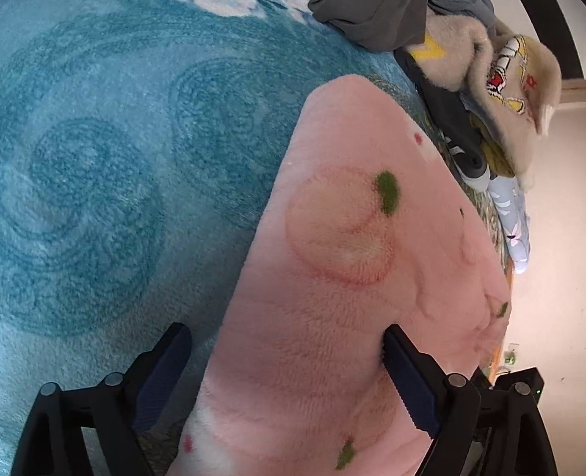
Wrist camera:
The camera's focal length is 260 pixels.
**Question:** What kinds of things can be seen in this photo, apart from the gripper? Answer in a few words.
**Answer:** Pink fabric, blue patterned fabric, other clothes

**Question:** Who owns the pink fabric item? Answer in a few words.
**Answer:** Can't tell from the photo

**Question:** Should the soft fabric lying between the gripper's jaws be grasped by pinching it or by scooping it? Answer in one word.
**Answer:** Pinching

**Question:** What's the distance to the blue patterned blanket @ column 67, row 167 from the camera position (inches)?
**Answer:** 3.1

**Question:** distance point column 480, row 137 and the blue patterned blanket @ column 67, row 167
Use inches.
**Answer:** 19.8

